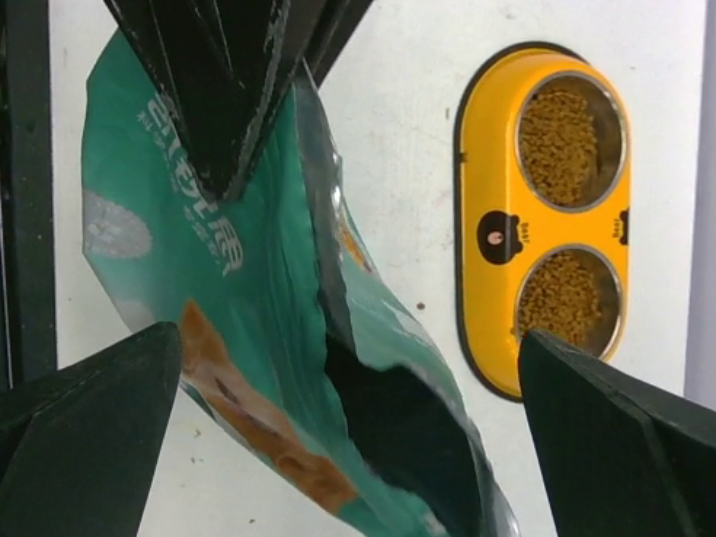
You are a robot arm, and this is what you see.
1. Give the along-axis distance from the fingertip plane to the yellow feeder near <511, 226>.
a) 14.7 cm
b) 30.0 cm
b
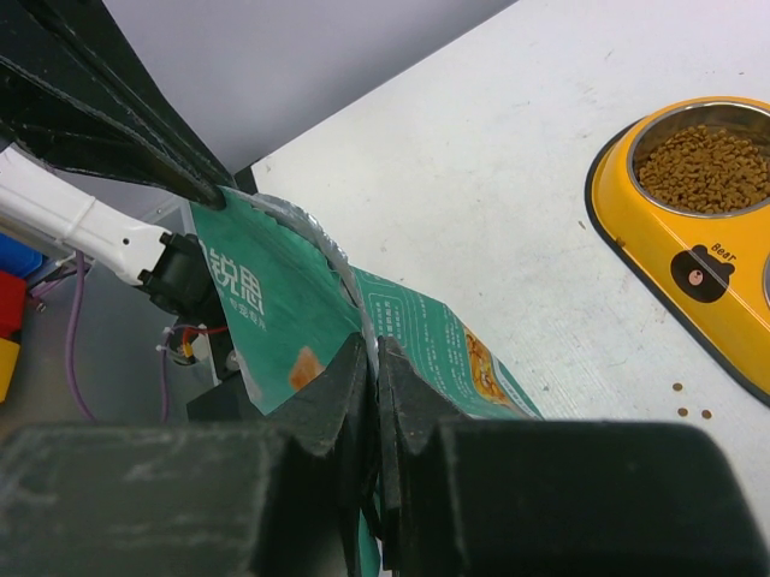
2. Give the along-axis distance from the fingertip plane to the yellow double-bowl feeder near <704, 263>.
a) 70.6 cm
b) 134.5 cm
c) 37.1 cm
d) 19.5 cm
d
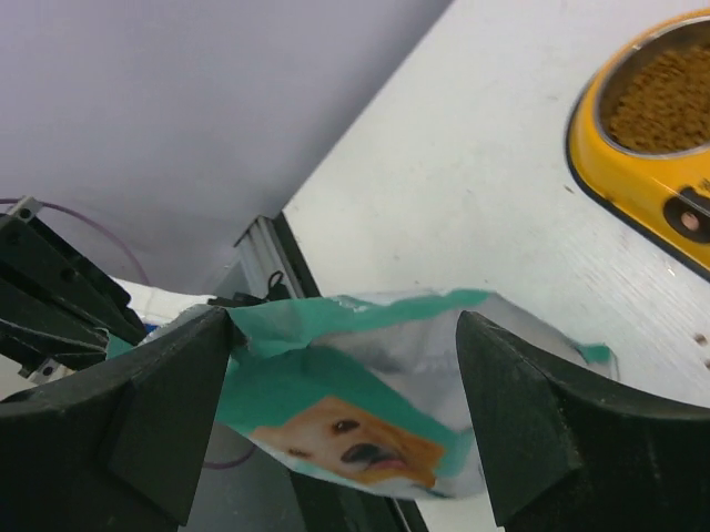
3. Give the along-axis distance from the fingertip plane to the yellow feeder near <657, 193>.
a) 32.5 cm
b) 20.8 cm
b
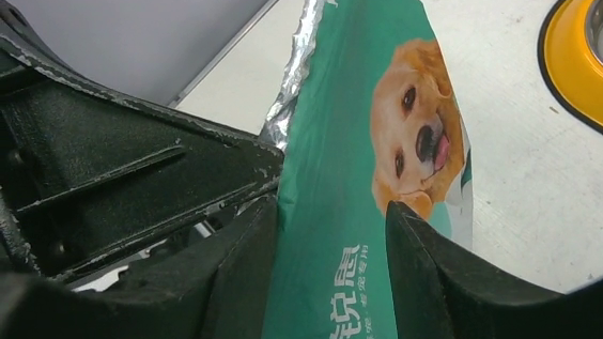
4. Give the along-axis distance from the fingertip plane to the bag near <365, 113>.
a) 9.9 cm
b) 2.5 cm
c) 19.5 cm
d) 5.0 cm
d
